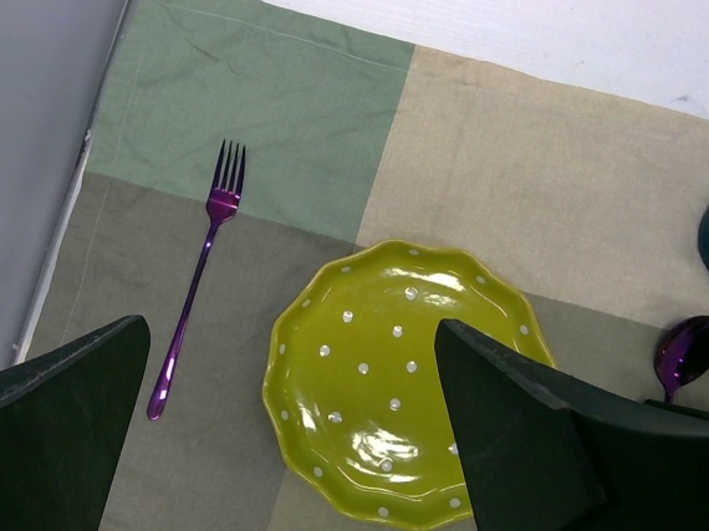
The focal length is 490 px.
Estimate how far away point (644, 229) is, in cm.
33.6
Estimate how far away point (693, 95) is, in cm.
34.3
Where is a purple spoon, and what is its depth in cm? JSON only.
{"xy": [683, 356], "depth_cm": 31.7}
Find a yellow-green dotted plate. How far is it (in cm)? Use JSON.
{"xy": [352, 393], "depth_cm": 34.0}
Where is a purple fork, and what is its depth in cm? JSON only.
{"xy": [228, 185], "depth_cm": 36.2}
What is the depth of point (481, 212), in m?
0.347
